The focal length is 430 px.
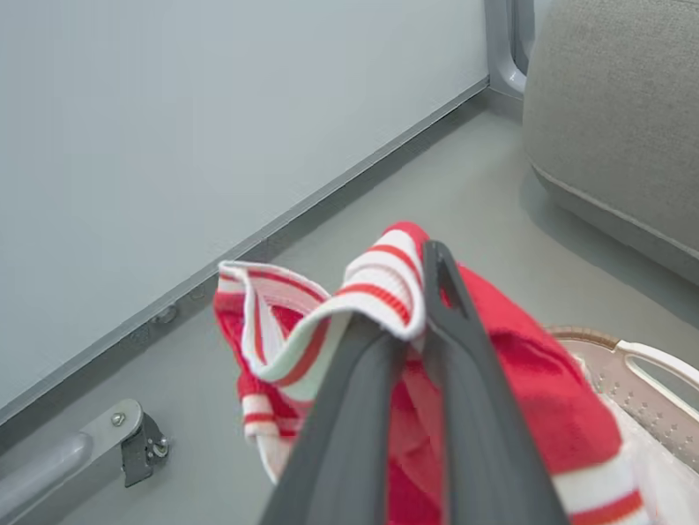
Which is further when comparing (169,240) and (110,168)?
(169,240)

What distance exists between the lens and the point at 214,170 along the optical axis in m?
0.533

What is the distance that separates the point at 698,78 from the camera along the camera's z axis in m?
0.286

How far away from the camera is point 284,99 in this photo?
1.738 ft

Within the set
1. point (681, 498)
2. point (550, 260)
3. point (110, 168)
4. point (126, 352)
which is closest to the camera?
point (681, 498)

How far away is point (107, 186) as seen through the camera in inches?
18.69

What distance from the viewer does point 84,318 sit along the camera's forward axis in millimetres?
545

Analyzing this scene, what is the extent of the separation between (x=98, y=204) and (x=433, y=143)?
52.0cm

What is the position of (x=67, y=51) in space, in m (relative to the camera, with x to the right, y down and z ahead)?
(-0.249, -0.187, 0.388)

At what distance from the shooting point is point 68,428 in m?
0.605

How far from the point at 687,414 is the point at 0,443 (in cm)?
79.1

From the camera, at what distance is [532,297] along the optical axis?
520 millimetres

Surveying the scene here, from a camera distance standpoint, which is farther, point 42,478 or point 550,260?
point 550,260

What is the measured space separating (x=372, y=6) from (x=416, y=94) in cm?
15.9

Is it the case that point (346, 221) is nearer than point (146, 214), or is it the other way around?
point (146, 214)

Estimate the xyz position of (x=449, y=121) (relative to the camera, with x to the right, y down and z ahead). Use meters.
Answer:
(0.191, -0.267, 0.774)

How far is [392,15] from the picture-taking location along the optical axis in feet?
1.791

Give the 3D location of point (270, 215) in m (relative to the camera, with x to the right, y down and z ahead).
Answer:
(-0.109, -0.067, 0.619)

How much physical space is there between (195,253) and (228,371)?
16.0 cm

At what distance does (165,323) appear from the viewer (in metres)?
0.666

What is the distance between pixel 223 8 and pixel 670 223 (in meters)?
0.501

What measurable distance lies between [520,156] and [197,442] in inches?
24.24

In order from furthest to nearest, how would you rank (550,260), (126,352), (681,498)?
(126,352) → (550,260) → (681,498)
